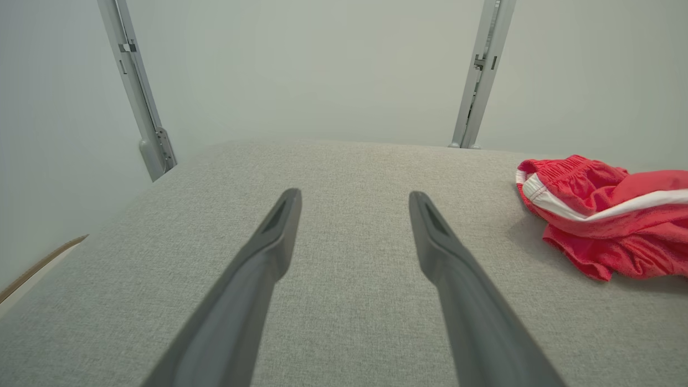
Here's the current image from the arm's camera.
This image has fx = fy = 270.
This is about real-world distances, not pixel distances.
Distance (the spot at (318, 132), the spot at (103, 114)):
56 cm
measured depth of the spot at (318, 132):
87 cm
the spot at (76, 351)/the spot at (578, 79) farther from lens:
the spot at (578, 79)
